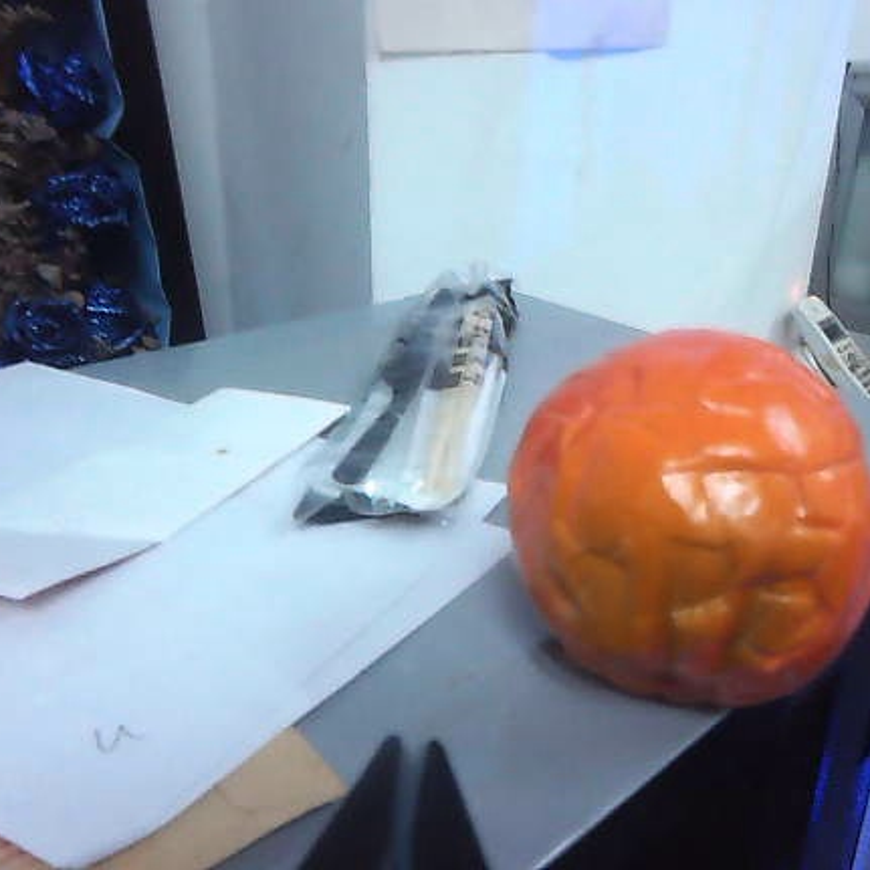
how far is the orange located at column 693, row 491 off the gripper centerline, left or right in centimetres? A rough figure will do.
Right 4 cm
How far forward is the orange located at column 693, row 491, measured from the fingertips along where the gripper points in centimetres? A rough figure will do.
7 cm
